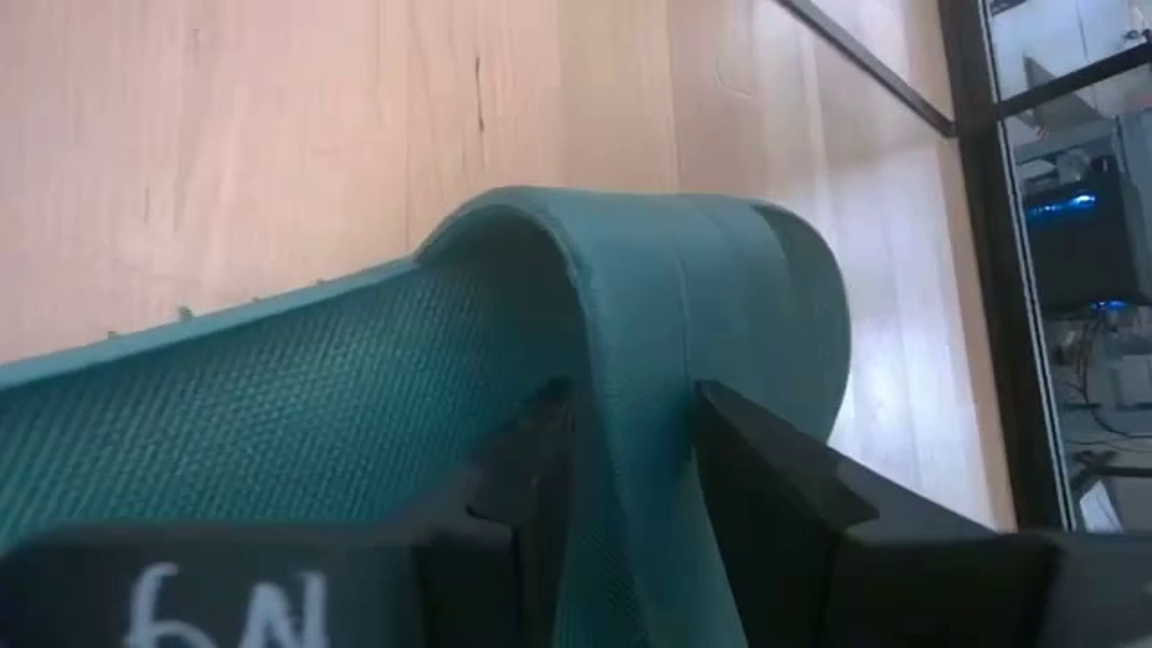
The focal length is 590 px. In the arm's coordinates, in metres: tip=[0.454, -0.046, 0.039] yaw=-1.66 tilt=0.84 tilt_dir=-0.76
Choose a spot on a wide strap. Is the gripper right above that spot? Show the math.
Wide strap: pixel (693, 306)
Spot straight below the gripper: (634, 418)
Offset right in the picture ≈ 0.005 m
Offset up in the picture ≈ 0.020 m
Picture right, in the arm's axes = (cos(yaw), sin(yaw)) = (cos(-1.66), sin(-1.66)) = (-0.089, -0.996)
Picture up, in the arm's axes = (-sin(yaw), cos(yaw)) = (0.996, -0.089)
Move = offset right * picture right + offset up * picture up = 0.005 * (-0.089, -0.996) + 0.020 * (0.996, -0.089) = (0.019, -0.007) m
Target = tip + move = (0.454, -0.046) + (0.019, -0.007) = (0.473, -0.053) m
Length of the move = sqrt(0.019^2 + (-0.007)^2) = 0.02025 m
Lined up (within 0.02 m)? 0.02025 >= 0.02, so no
